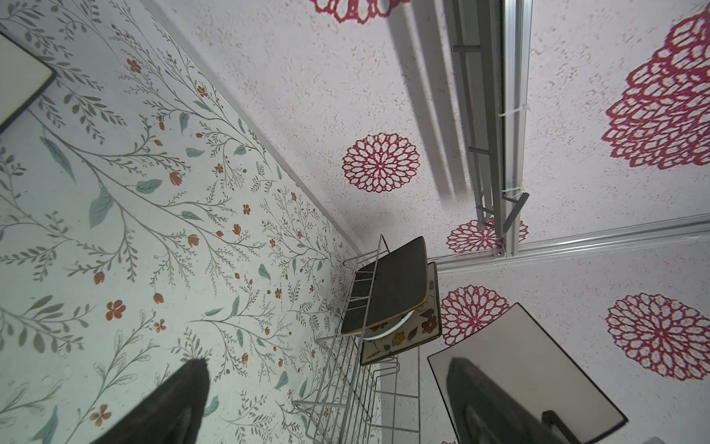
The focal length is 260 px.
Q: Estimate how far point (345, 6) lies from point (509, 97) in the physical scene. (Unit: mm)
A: Roughly 281 millimetres in a straight line.
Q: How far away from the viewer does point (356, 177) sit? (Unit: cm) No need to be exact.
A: Its depth is about 63 centimetres.
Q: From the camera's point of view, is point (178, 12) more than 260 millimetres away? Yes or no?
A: Yes
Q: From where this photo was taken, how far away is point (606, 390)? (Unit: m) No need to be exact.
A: The camera is 0.65 metres from point (606, 390).
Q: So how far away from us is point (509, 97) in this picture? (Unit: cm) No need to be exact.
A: Close to 44 centimetres.
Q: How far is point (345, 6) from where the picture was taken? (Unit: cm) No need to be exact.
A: Maybe 37 centimetres.
